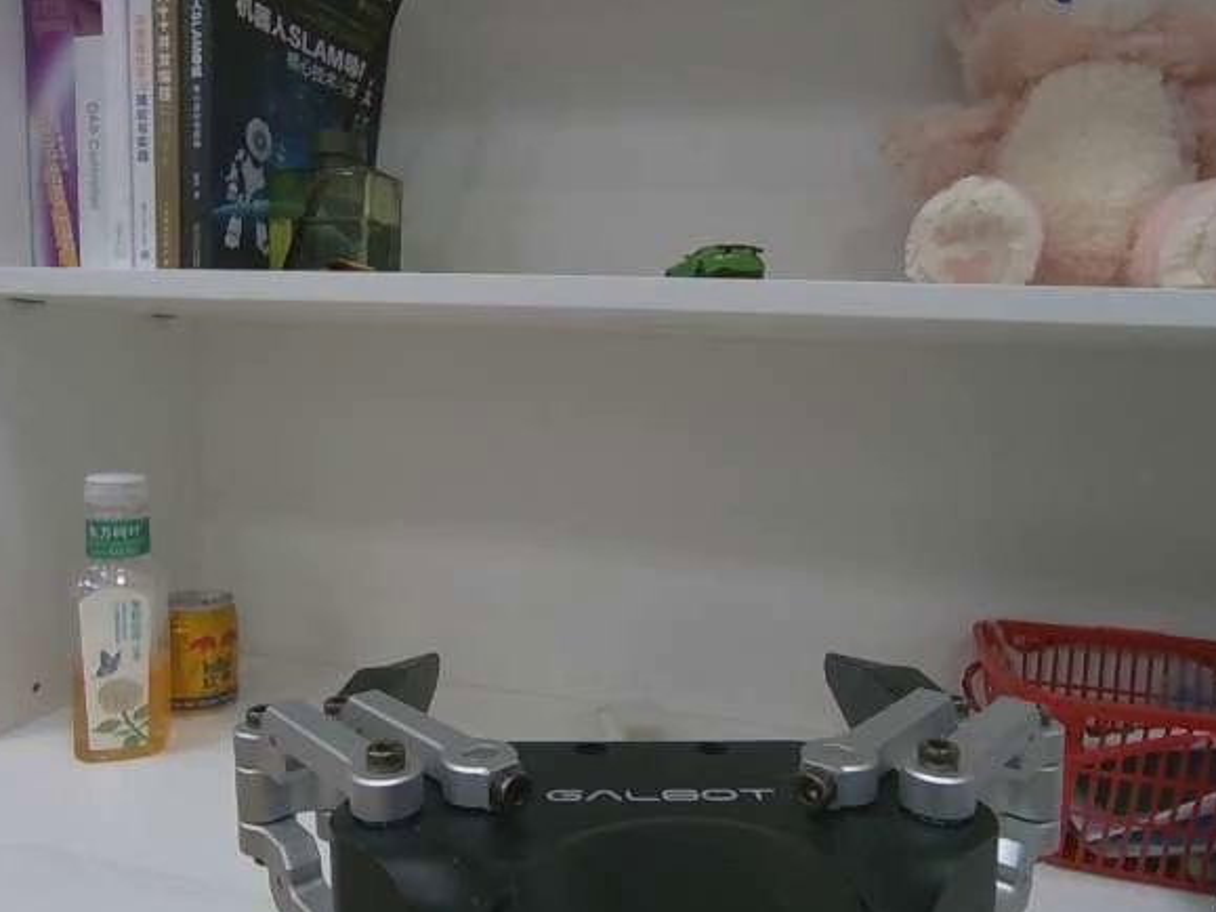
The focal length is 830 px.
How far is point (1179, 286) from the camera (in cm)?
42.0
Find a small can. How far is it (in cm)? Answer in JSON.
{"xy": [202, 646], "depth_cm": 66.3}
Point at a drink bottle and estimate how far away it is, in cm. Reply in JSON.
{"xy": [116, 618], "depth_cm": 57.6}
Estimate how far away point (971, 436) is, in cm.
64.5
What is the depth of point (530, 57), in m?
0.694
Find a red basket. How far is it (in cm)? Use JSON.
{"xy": [1114, 744], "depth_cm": 47.5}
